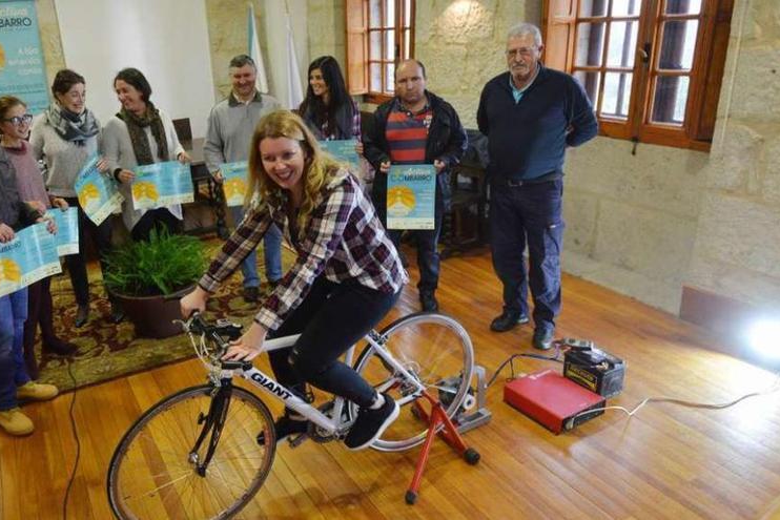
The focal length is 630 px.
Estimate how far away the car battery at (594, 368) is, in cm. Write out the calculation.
Endpoints: (563, 351), (624, 384)
Actual span ≈ 30.1 cm
Apparent span = sqrt((624 - 563)^2 + (384 - 351)^2) = 69 px
Distance from the camera = focal length * actual span / apparent span = 630 * 30.1 / 69 = 274.8 cm
